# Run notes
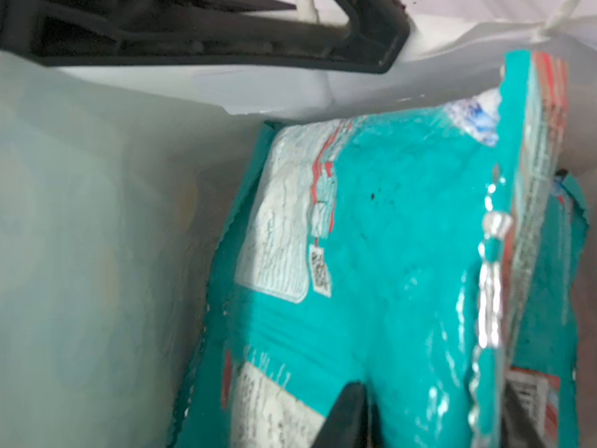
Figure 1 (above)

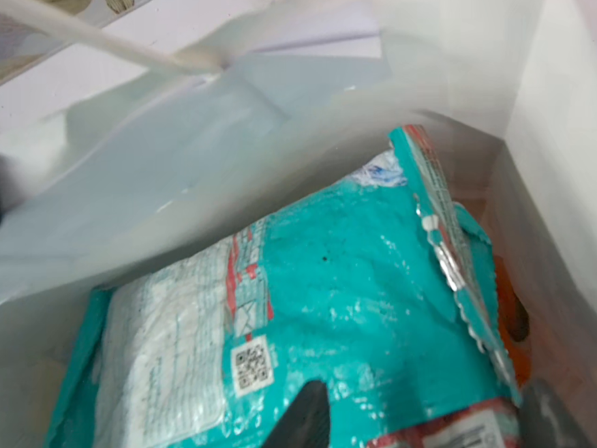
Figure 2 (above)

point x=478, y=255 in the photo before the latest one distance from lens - 8 cm
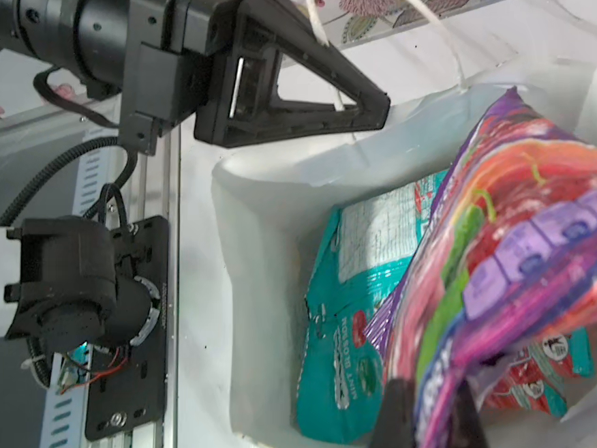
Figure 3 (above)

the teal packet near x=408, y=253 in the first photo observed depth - 9 cm
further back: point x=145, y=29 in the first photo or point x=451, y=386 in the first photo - point x=145, y=29 in the first photo
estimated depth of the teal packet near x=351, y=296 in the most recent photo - 28 cm
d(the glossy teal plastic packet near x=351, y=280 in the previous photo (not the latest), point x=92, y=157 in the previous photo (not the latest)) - 6 cm
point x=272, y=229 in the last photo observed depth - 30 cm
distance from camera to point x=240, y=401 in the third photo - 22 cm
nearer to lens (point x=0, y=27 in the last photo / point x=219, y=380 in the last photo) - point x=0, y=27 in the last photo
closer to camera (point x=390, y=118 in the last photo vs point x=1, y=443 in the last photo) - point x=390, y=118 in the last photo
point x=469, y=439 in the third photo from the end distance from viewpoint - 7 cm
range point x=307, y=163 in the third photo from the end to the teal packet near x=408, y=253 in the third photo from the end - 6 cm
